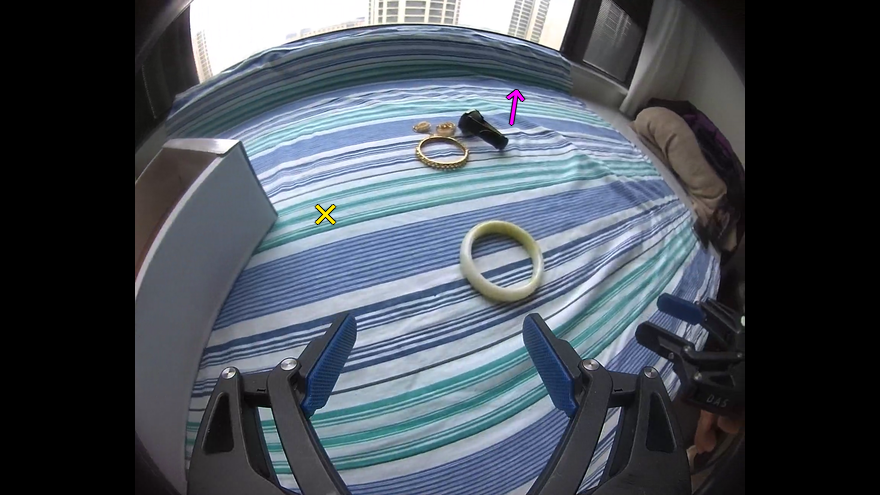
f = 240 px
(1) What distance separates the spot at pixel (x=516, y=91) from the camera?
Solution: 18.0 in
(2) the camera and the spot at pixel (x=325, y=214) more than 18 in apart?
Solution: no
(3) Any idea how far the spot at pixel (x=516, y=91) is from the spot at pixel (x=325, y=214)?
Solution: 20.9 in
